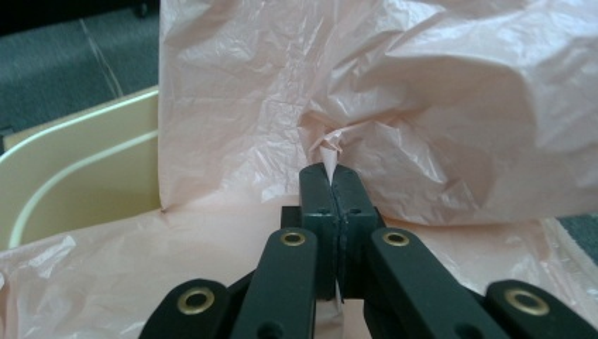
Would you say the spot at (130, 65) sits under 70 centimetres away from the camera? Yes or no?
No.
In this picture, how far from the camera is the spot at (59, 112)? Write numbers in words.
One hundred sixteen centimetres.
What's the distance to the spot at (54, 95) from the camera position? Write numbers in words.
One hundred twenty centimetres.
